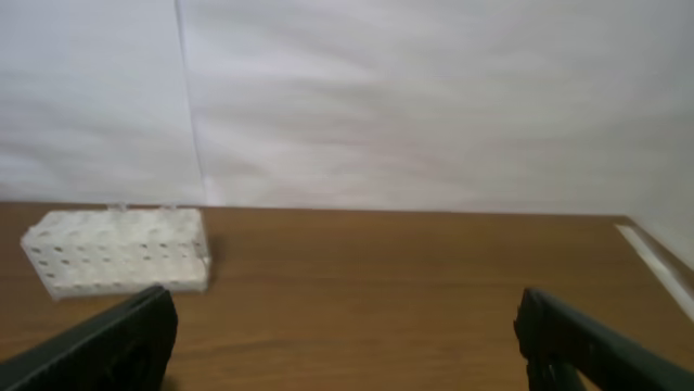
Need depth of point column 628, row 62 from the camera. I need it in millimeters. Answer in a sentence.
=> The estimated depth of point column 628, row 62 from the camera is 510 millimeters.
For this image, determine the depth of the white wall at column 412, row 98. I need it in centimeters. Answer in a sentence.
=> The depth of the white wall at column 412, row 98 is 53.0 centimeters.
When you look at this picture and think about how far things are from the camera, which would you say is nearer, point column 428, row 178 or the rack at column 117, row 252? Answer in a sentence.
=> Out of point column 428, row 178 and the rack at column 117, row 252, closest to the camera is the rack at column 117, row 252.
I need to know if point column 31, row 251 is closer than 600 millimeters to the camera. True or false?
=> True
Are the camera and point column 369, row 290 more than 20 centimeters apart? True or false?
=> True
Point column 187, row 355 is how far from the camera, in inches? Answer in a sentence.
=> From the lens, point column 187, row 355 is about 15.0 inches away.
